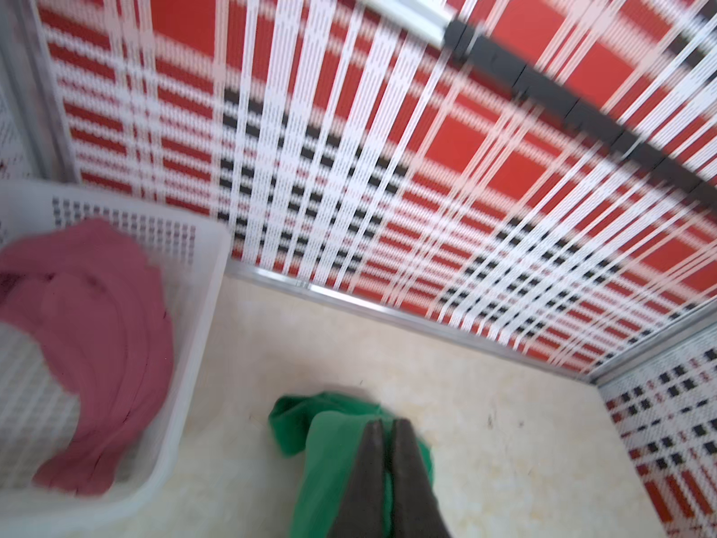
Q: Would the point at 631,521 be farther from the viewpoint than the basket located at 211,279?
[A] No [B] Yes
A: [B] Yes
